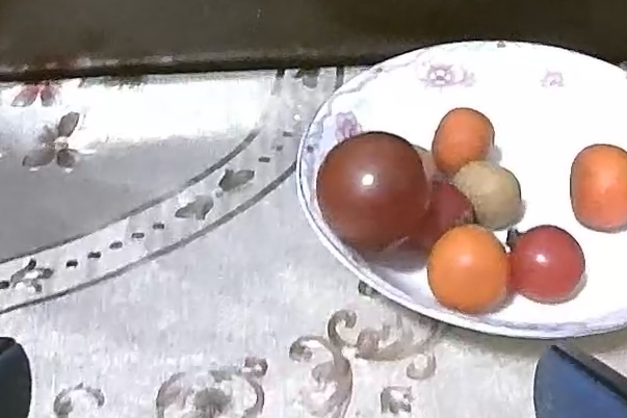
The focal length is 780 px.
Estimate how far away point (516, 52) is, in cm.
36.5
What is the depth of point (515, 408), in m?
0.251
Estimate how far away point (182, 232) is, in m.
0.329
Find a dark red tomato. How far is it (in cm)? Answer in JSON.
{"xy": [369, 185], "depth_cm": 26.3}
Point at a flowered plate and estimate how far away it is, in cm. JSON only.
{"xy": [554, 101], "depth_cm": 35.5}
